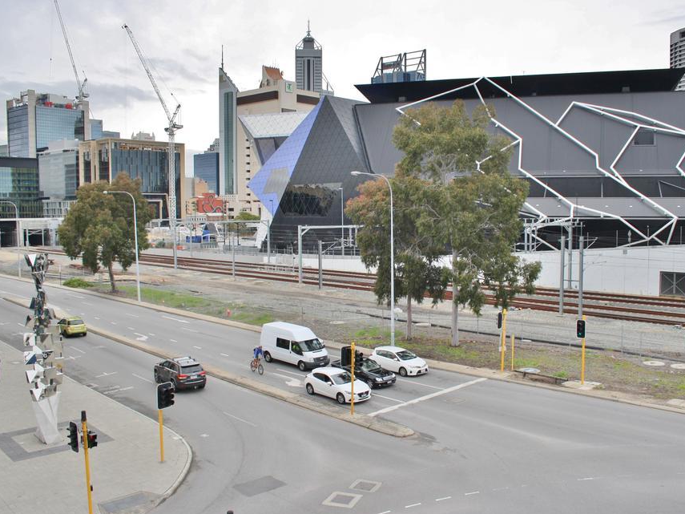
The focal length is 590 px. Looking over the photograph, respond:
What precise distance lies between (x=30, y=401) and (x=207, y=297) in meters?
31.7

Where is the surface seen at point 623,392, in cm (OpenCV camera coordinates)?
(1106, 532, 2288)

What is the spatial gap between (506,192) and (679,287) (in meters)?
29.4

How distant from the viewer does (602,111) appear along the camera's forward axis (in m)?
78.4

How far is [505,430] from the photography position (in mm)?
18707

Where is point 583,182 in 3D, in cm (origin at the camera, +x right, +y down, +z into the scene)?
(3115, -962, 7553)

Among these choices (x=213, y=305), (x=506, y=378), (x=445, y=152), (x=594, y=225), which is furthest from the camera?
(x=594, y=225)

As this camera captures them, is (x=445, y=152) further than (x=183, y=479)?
Yes

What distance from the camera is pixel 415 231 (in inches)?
1285

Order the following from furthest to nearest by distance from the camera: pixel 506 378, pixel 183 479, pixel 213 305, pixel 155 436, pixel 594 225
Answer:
1. pixel 594 225
2. pixel 213 305
3. pixel 506 378
4. pixel 155 436
5. pixel 183 479

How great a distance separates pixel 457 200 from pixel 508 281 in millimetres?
4838

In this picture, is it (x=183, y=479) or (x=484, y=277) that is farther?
(x=484, y=277)

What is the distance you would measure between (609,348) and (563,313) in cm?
1301

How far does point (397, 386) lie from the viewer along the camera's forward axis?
24.8 metres

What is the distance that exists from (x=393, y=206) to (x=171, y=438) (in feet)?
57.0

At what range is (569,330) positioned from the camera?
123 ft

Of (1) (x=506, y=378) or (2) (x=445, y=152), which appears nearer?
(1) (x=506, y=378)

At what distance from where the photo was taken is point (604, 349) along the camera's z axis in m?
31.5

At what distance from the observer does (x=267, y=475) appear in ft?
51.3

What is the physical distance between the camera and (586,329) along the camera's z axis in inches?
1487

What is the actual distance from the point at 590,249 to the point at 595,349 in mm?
25722

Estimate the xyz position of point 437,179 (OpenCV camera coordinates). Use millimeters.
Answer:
(5160, -4197, 31946)

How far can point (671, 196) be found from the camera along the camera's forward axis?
6975 cm
